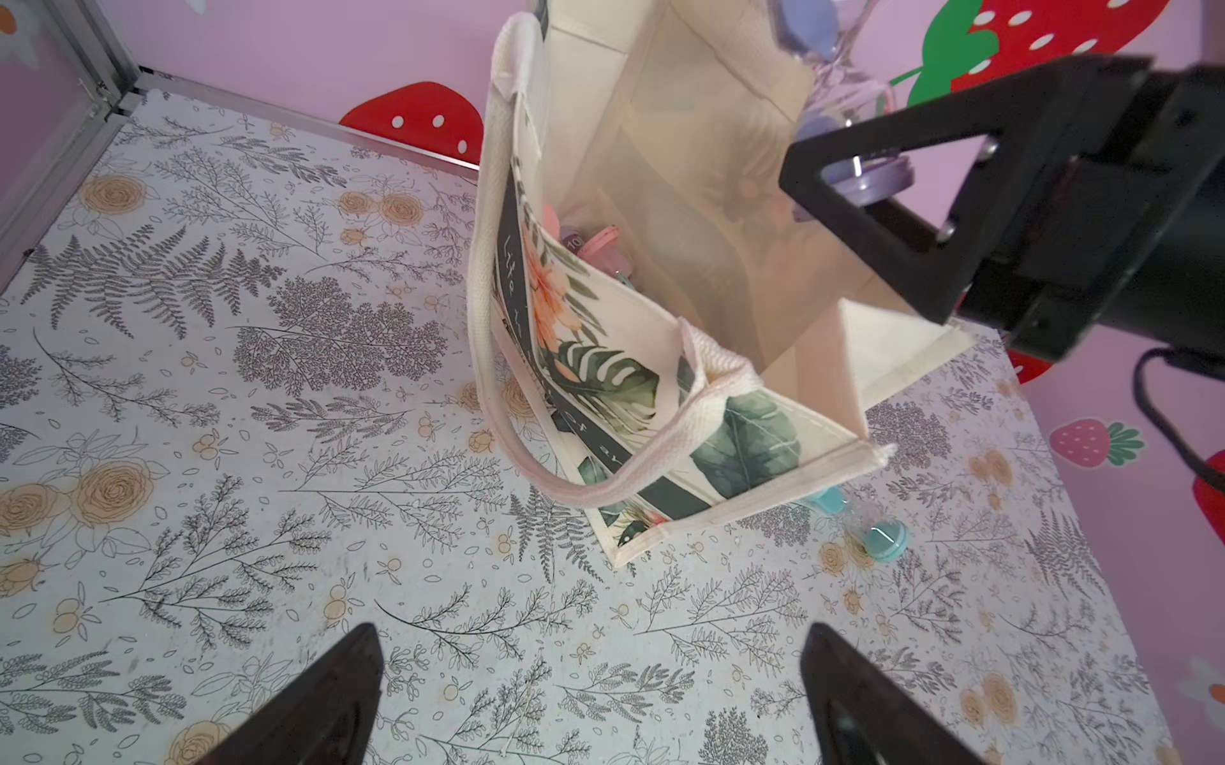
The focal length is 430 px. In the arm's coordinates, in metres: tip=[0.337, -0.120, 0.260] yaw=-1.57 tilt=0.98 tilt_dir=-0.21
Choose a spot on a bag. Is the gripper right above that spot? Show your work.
Bag: pixel (640, 118)
Spot straight below the gripper: (493, 633)
Gap right in the picture ~ 0.052 m
Gap up in the picture ~ 0.304 m
Picture right, in the arm's axes = (cos(yaw), sin(yaw)) = (cos(-1.57), sin(-1.57)) = (0.001, -1.000)
Picture up, in the arm's axes = (-sin(yaw), cos(yaw)) = (1.000, 0.001)
Move = gap right * picture right + gap up * picture up = 0.052 * (0.001, -1.000) + 0.304 * (1.000, 0.001) = (0.304, -0.052) m
Target = tip + move = (0.337, -0.120) + (0.304, -0.052) = (0.641, -0.172) m
Distance to move = sqrt(0.304**2 + (-0.052)**2) = 0.308 m
Lined up (within 0.02 m)? 0.308 >= 0.02, so no
